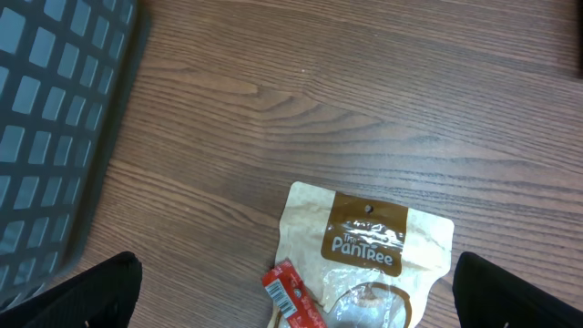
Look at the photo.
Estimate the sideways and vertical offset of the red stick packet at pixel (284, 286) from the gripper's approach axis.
Left: 0.7 centimetres, then down: 14.8 centimetres.
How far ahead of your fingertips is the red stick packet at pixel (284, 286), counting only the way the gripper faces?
Approximately 12.4 centimetres.
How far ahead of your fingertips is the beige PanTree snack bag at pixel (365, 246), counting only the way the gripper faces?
Approximately 13.7 centimetres.
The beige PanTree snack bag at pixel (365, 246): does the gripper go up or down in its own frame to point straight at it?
Down.
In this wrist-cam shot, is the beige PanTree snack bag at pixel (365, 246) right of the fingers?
Yes.
